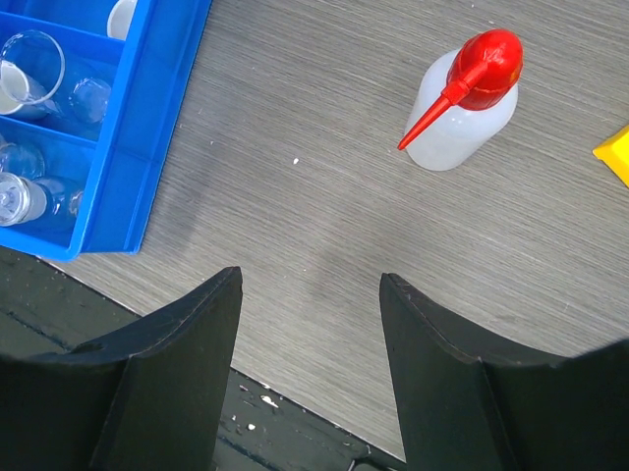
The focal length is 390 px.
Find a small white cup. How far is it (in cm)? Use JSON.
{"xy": [119, 22], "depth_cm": 33.9}
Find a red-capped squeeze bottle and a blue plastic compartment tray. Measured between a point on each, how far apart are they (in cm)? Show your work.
Red-capped squeeze bottle: pixel (466, 100), depth ≈ 20.9 cm
Blue plastic compartment tray: pixel (119, 162), depth ≈ 29.5 cm
Offset across the image ≈ 23.4 cm
Depth offset = 29.5 - 20.9 = 8.6 cm
Total distance = sqrt(offset across the image^2 + depth offset^2) = sqrt(23.4^2 + 8.6^2) = 24.9 cm
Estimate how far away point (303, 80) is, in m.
0.346
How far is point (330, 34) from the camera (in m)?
0.344
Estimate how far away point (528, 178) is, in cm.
32.0
